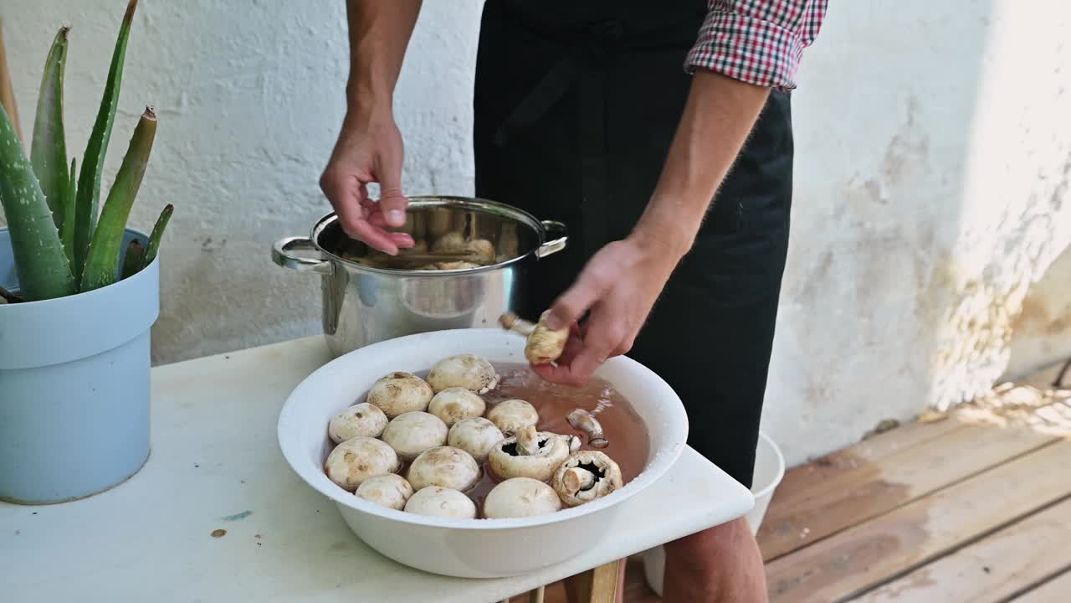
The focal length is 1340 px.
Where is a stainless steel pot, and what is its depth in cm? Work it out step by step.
Position in the image: (420, 291)
Edges: (276, 263), (566, 241)
Size in pixels = √((566 - 276)² + (263 - 241)²) = 291 px
Physical size ≈ 32.5 cm
Distance from the camera = focal length × physical size / size in pixels = 1340 × 32.5 / 291 = 149.7 cm
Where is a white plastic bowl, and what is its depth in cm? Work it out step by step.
Position in the image: (468, 534)
Edges: (279, 441), (654, 480)
Size in pixels = √((654 - 279)² + (480 - 441)²) = 377 px
Physical size ≈ 34.8 cm
Distance from the camera = focal length × physical size / size in pixels = 1340 × 34.8 / 377 = 123.7 cm
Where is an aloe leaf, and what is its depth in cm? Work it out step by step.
Position in the image: (52, 130)
Edges: (56, 226), (62, 27)
Size in pixels = √((62 - 56)² + (226 - 27)²) = 199 px
Physical size ≈ 19.6 cm
Distance from the camera = focal length × physical size / size in pixels = 1340 × 19.6 / 199 = 132.0 cm
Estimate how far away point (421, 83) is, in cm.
201.7
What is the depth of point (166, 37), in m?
1.809
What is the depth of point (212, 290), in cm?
197.3
